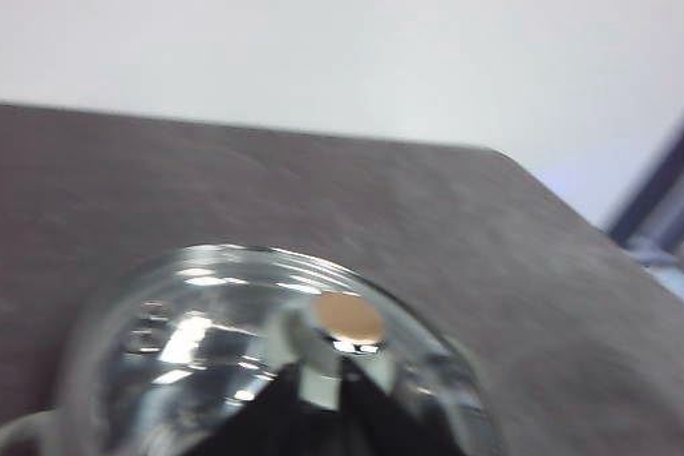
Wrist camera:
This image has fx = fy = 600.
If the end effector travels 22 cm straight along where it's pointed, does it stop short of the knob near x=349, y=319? no
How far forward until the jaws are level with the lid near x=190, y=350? around 18.5 cm
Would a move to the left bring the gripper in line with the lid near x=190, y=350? yes
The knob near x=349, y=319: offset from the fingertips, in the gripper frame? right: 1.4 cm, down: 5.5 cm, forward: 13.9 cm
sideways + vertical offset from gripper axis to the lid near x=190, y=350 left: 7.3 cm, down: 9.7 cm
